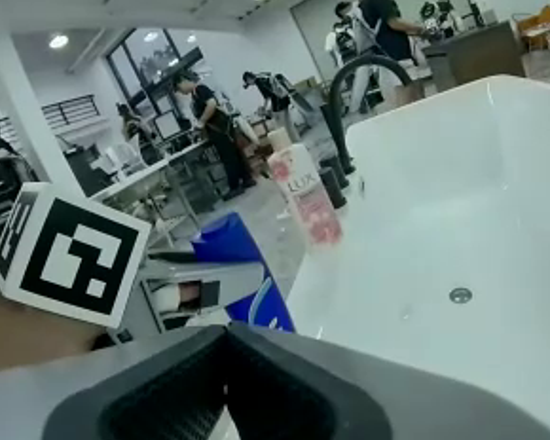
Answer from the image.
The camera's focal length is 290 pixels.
<question>Give the range difference of point (183, 311) relative to point (116, 275). In cm, please.</question>
<answer>5.3 centimeters.</answer>
<question>Tell me if point (279, 256) is farther away than point (238, 260).</question>
<answer>Yes.</answer>
<question>How far does point (109, 258) lie from the point of view of this shot, in cm?</question>
<answer>14.1 centimeters.</answer>
<question>Tell me if point (35, 14) is farther away than point (220, 260).</question>
<answer>Yes.</answer>
<question>Calculate the distance from point (279, 256) to point (116, 275). In cm, please.</question>
<answer>157.5 centimeters.</answer>
<question>How far apart are point (109, 258) and point (238, 260) in real space, point to point, in cm?</question>
<answer>12.7 centimeters.</answer>
<question>If you measured straight from point (220, 260) to point (183, 311) with a ruler, what would you get, in cm?</question>
<answer>6.5 centimeters.</answer>
